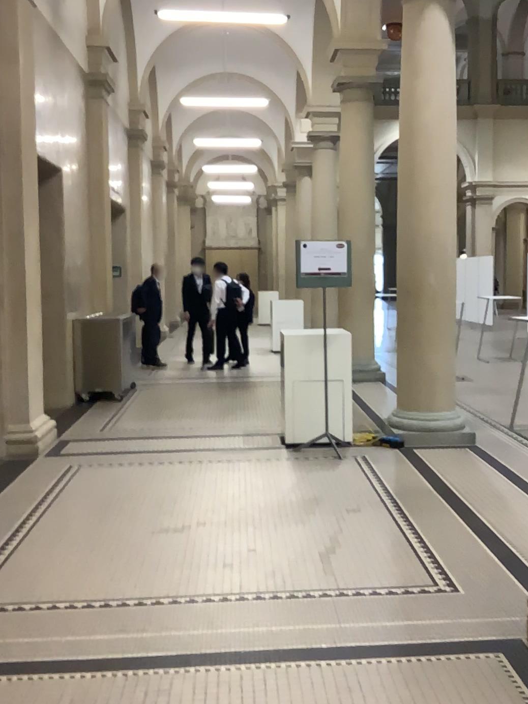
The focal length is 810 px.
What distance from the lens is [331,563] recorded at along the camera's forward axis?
427 cm

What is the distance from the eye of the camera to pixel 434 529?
4661 mm

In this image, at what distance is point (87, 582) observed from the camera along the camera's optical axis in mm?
4102

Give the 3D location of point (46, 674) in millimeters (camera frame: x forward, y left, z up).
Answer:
(3250, 840, -1242)

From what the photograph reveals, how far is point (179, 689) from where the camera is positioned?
3091 mm

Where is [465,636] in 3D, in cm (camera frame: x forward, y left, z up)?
(347, -85, -120)

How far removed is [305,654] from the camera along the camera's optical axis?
11.0 feet

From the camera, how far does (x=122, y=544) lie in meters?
4.56

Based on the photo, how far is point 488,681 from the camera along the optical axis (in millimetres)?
3090

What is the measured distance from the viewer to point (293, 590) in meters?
3.97

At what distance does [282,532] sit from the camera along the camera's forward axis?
4.68 m
